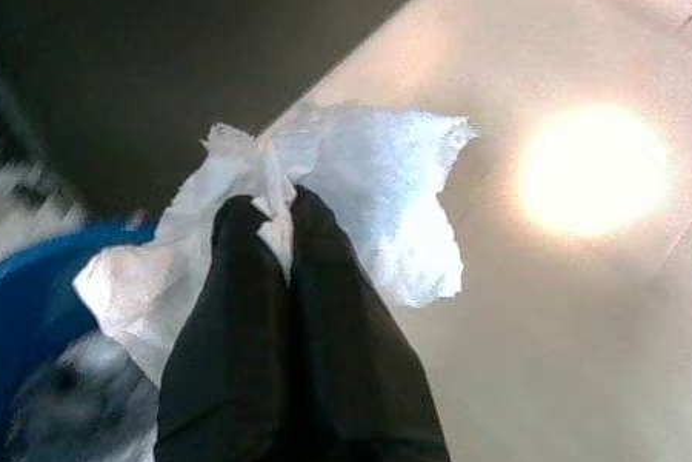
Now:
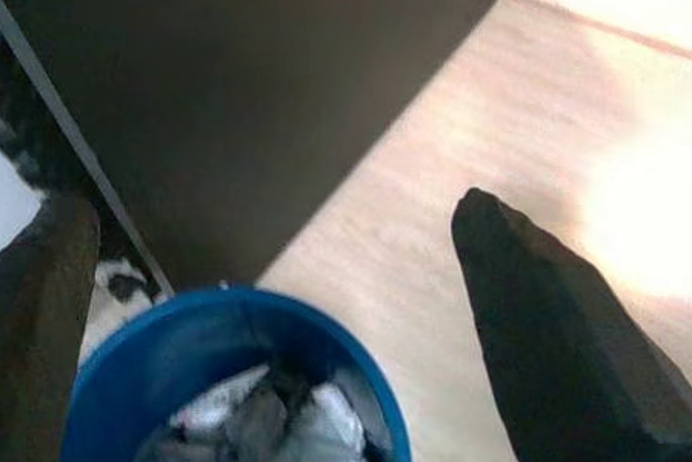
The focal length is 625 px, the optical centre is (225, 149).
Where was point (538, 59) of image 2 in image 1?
[515, 2]
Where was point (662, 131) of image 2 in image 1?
[625, 98]
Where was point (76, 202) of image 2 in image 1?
on the gripper
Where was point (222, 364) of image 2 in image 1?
hidden
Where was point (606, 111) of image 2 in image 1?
[575, 69]
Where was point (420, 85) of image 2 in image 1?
[389, 11]
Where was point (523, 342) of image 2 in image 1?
on the gripper
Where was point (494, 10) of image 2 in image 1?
out of view
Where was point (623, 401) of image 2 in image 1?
on the gripper
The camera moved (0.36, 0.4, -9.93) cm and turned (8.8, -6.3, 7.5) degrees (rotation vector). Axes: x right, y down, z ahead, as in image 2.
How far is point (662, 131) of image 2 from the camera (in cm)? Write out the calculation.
In image 1: (625, 98)
Lens distortion: small
Without the rotation = (625, 98) rotated by (-8.8, 6.3, -7.5) degrees = (721, 133)
Shift in x = 721 − 662 = 59 px
Pixels from centre = 721 − 225 = 496 px
Depth = (focal length × move right − pixels from centre × move ahead) ÷ shift = (625 × 0.36 − 496 × (-9.93)) ÷ 59 = (225 − (-4925.28)) ÷ 59 = 5150.28 ÷ 59 = 87.3 cm
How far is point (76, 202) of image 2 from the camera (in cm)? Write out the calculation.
In image 1: it moves with the camera, so can't triangulate
Depth by eye ≈ 10.1 cm
